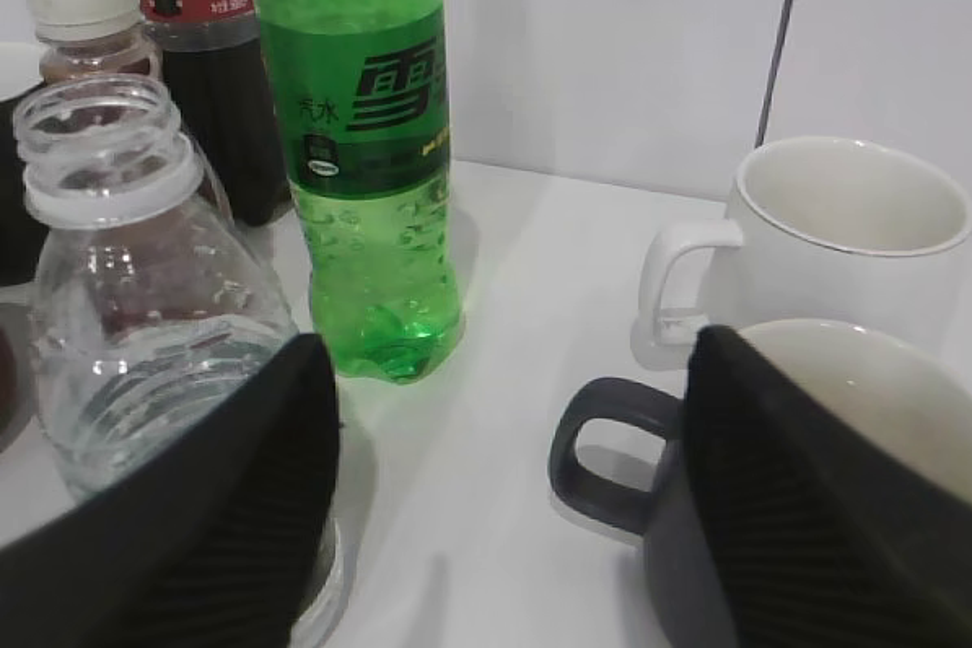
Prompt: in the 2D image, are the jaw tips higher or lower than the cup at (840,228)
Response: Lower

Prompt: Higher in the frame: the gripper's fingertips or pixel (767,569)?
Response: The gripper's fingertips

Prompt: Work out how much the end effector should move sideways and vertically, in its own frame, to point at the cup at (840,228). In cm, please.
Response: Right 13.5 cm, down 6.2 cm

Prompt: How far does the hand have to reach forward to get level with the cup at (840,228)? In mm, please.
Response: 193 mm

